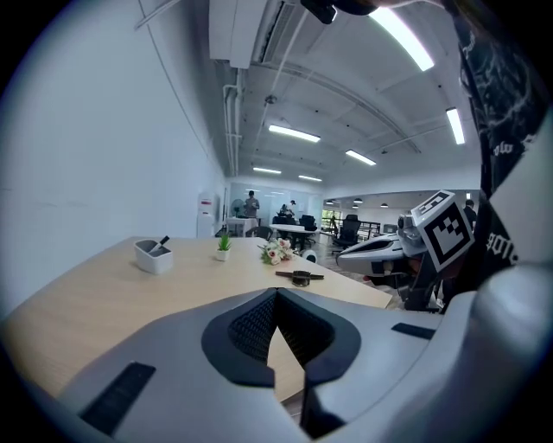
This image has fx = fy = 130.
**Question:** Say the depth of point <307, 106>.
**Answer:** 261.9 centimeters

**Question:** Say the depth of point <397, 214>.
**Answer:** 396.3 centimeters

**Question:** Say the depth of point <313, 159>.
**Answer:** 563.2 centimeters

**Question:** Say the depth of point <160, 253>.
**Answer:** 38.5 centimeters

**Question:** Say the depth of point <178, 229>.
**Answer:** 157.5 centimeters

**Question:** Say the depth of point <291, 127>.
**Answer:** 355.9 centimeters

